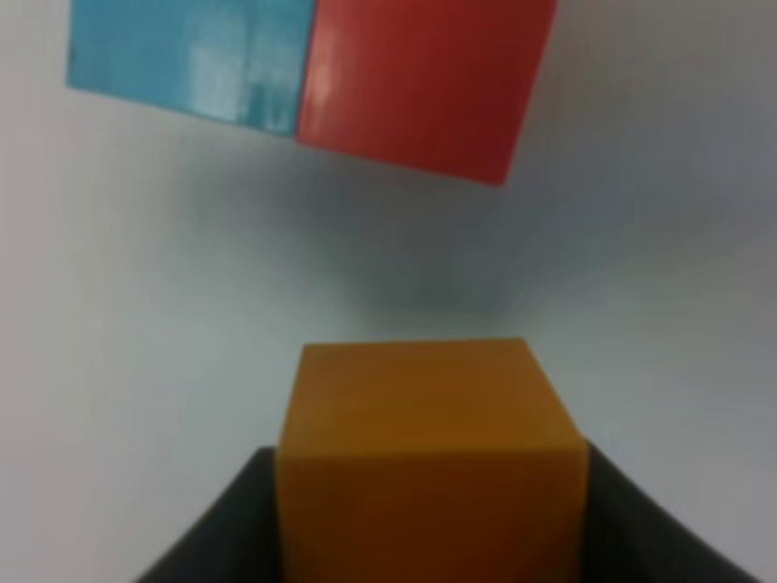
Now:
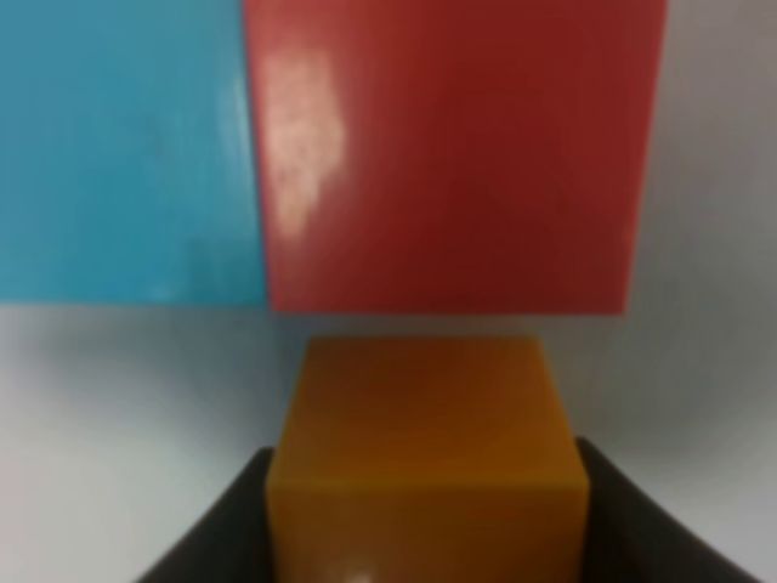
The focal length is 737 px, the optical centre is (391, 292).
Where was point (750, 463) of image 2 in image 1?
[565, 345]
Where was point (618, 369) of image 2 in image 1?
[490, 263]
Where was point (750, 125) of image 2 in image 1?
[599, 110]
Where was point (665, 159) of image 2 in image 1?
[544, 122]
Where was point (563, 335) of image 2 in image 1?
[459, 232]
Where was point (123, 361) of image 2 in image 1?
[144, 192]
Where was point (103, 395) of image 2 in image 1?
[123, 216]
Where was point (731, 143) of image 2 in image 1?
[585, 120]
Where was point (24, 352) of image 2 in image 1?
[71, 172]
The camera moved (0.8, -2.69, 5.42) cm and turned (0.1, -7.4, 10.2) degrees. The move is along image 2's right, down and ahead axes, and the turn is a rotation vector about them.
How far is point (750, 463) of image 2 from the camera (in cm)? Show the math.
Same point in image 1: (565, 345)
Lens distortion: small
Without the rotation = (565, 345) rotated by (-0.1, 7.4, -10.2) degrees = (676, 307)
Parallax in y = 307 - 463 = -156 px
Pixels from centre = 307 - 292 = 15 px
Depth = (focal length * move down - pixels from centre * move ahead) / parallax = (737 * (-2.69) - 15 * 5.42) / (-156) = (-1982.53 - 81.3) / (-156) = -2063.83 / (-156) = 13.2 cm
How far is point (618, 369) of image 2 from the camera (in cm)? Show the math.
Same point in image 1: (490, 263)
Lens distortion: small
Without the rotation = (490, 263) rotated by (-0.1, 7.4, -10.2) degrees = (582, 237)
Parallax in y = 237 - 369 = -132 px
Pixels from centre = 237 - 292 = -55 px
Depth = (focal length * move down - pixels from centre * move ahead) / parallax = (737 * (-2.69) - (-55) * 5.42) / (-132) = (-1982.53 - (-298.1)) / (-132) = -1684.43 / (-132) = 12.8 cm
